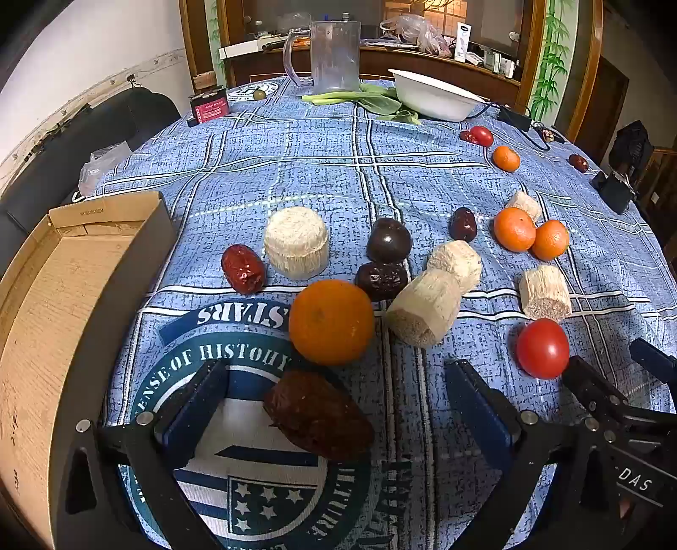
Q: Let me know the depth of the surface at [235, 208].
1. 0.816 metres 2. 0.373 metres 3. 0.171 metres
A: 3.
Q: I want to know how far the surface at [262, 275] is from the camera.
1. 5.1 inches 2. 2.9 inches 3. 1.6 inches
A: 1.
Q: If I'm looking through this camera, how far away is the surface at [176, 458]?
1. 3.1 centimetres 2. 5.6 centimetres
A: 2.
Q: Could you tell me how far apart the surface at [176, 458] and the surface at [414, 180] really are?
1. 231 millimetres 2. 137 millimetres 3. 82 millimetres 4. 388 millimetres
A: 1.
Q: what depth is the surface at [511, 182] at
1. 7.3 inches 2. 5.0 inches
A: 1.
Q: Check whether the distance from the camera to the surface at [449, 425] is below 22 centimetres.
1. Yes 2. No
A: 1.
